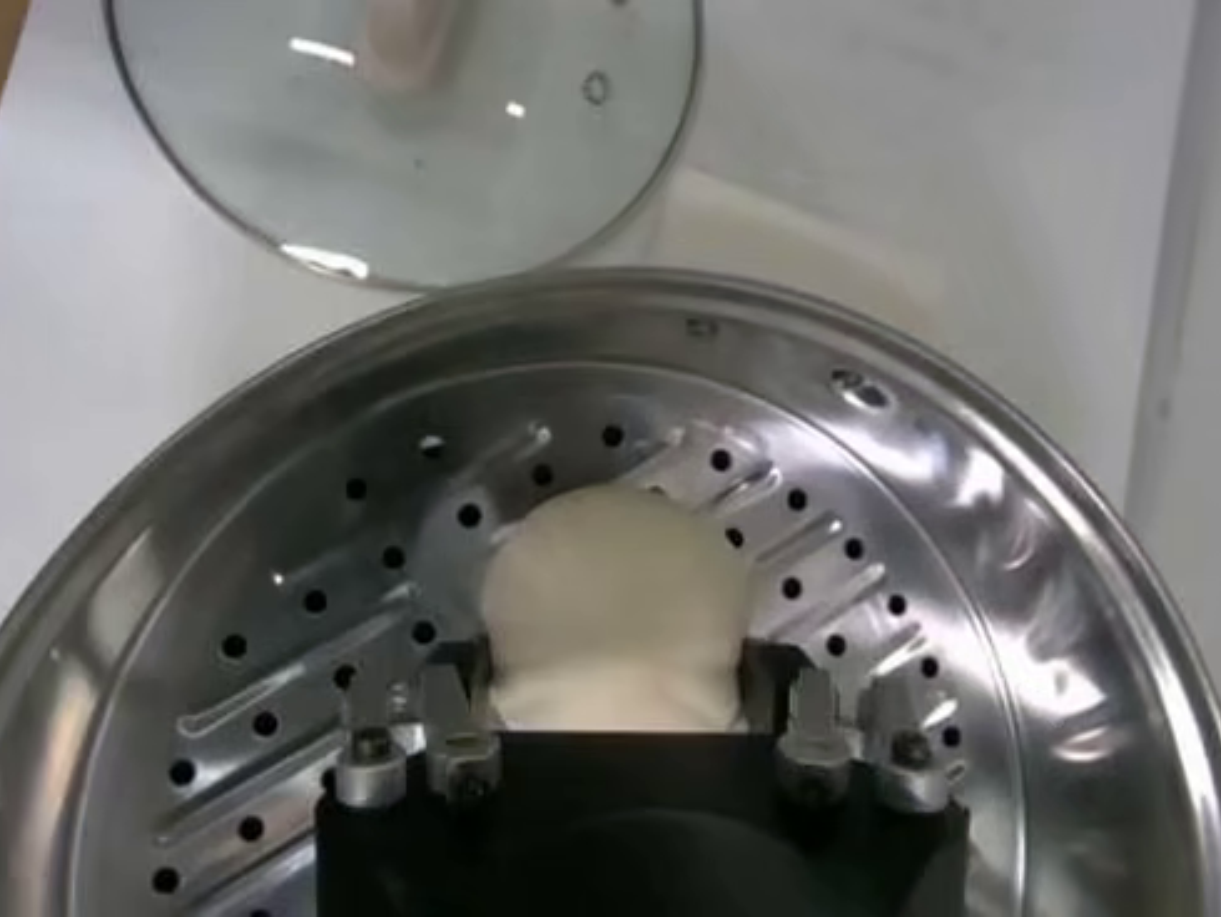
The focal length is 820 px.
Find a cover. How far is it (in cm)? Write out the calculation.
Location: (404, 153)
Endpoints: (160, 145), (676, 145)
Apparent size = 676 − 160 = 516 px
Real size ≈ 24.8 cm
Depth = focal length × real size ÷ apparent size = 820 × 24.8 ÷ 516 = 39.4 cm
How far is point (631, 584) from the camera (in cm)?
21.8
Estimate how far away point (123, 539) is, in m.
0.17
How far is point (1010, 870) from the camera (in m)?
0.24
